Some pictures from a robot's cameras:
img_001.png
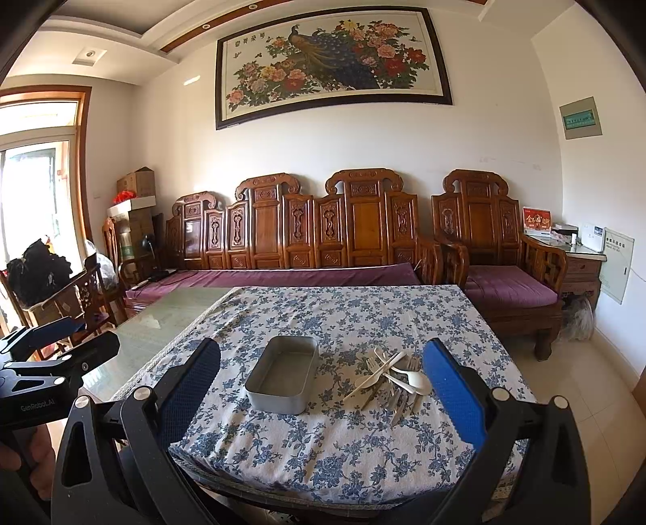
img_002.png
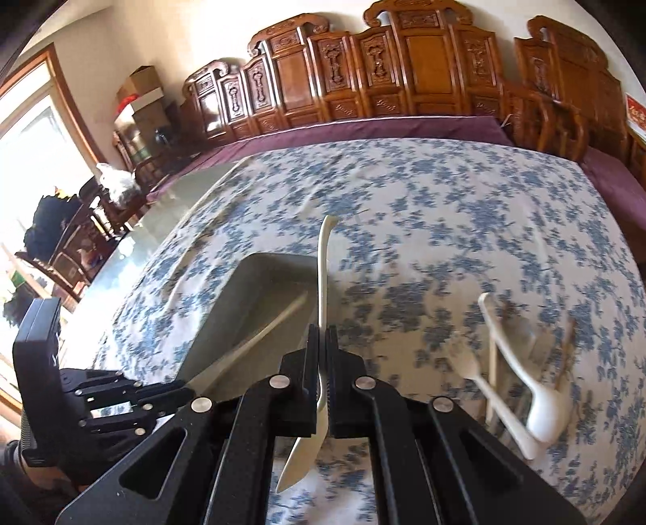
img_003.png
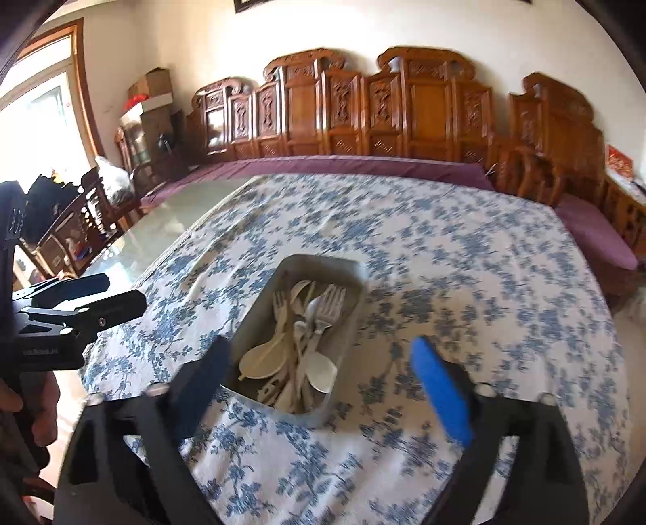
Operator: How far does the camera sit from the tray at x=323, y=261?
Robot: 35.0cm
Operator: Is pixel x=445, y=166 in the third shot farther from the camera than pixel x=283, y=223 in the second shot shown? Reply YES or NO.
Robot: YES
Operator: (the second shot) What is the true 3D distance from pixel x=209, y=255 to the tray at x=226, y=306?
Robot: 19.0cm
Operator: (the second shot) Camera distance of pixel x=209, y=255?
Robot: 42.5cm
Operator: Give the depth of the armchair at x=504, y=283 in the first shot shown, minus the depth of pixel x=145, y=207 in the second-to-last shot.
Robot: -37.3cm
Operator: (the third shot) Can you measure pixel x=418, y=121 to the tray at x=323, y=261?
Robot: 114.0cm
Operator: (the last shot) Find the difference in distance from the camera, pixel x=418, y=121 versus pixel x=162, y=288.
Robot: 62.0cm
